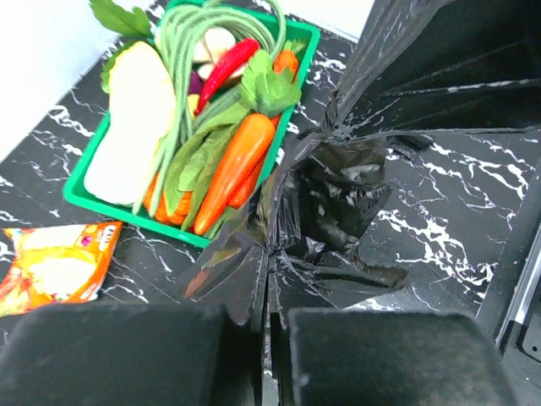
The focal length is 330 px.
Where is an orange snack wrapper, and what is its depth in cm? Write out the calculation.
Position in the image: (61, 262)
Endpoints: (8, 271), (108, 265)
Span in the image = sqrt((108 - 8)^2 + (271 - 265)^2) = 100 px
Actual span: about 12.5 cm
Distance = focal length * actual span / span in the image = 330 * 12.5 / 100 = 41.2 cm
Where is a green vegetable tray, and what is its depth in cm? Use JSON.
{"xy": [76, 194], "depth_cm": 42.5}
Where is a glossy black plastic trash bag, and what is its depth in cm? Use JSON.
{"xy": [448, 68], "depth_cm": 10.4}
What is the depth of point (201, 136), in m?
0.420
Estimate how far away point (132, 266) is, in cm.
45.0
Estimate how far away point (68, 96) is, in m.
0.541
